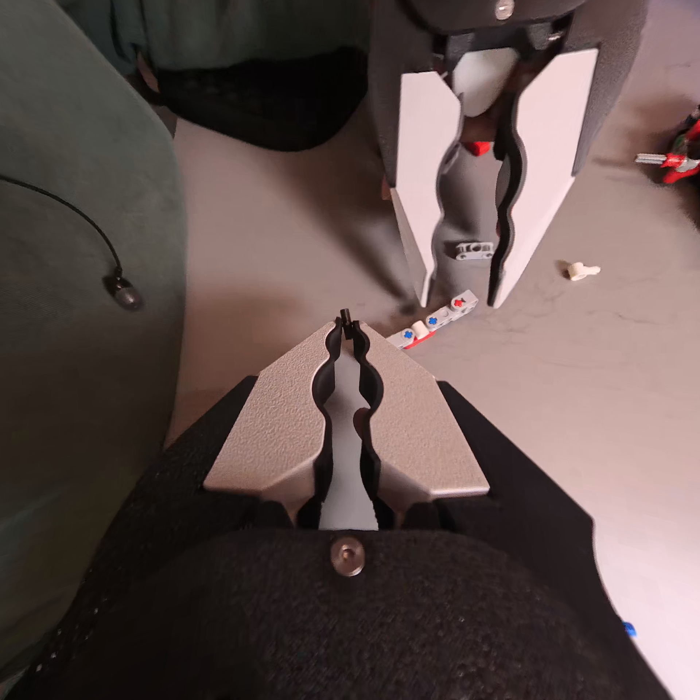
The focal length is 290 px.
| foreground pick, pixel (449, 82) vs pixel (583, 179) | pixel (449, 82) |
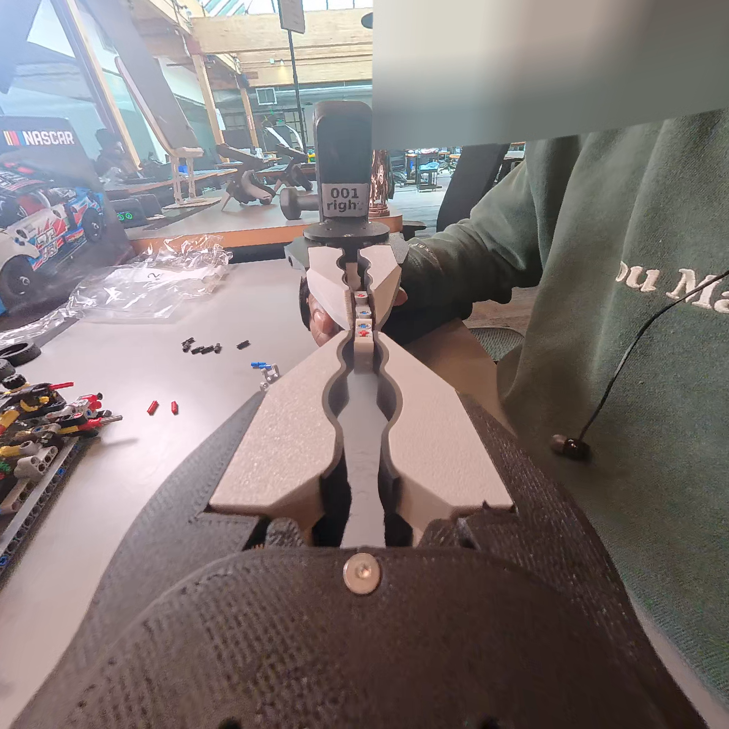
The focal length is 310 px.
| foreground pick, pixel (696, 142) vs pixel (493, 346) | pixel (696, 142) |
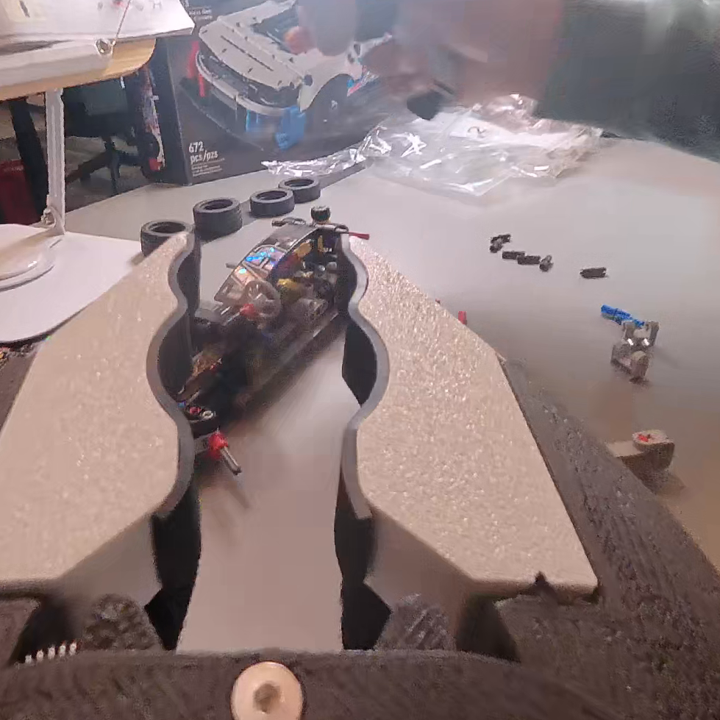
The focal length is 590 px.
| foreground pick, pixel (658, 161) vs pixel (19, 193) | pixel (658, 161) |
